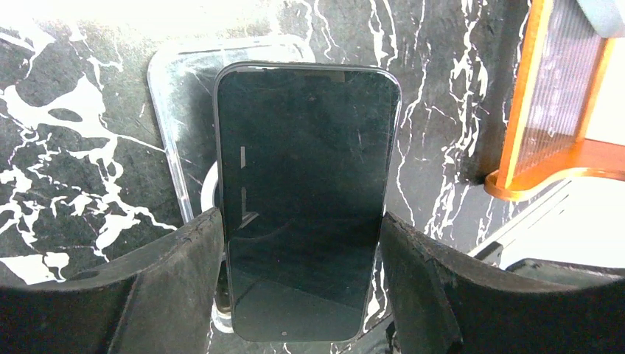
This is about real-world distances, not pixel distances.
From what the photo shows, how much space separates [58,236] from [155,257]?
6.8cm

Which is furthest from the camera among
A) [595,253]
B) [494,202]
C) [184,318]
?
[595,253]

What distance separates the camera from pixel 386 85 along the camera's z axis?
119mm

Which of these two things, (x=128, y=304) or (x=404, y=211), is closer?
(x=128, y=304)

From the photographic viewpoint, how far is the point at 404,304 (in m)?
0.110

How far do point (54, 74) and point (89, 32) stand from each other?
19 millimetres

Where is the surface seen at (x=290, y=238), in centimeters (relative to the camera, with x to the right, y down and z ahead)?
(-0.7, 2.6, 14.2)

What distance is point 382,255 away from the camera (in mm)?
140

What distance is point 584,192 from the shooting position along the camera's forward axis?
47.4 centimetres

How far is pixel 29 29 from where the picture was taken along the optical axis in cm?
10.2

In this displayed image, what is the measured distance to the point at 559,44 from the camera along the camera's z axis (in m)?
0.281

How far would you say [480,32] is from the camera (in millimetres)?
237

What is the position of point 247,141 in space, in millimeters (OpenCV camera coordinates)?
(-23, -15, 125)

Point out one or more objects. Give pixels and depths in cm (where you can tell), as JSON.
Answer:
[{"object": "clear phone case", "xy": [180, 110]}, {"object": "marbled table", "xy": [66, 147], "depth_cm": 11.8}]

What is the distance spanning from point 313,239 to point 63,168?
103mm

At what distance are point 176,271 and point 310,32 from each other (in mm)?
127

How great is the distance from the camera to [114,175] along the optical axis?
0.130 metres

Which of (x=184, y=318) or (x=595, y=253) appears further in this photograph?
(x=595, y=253)
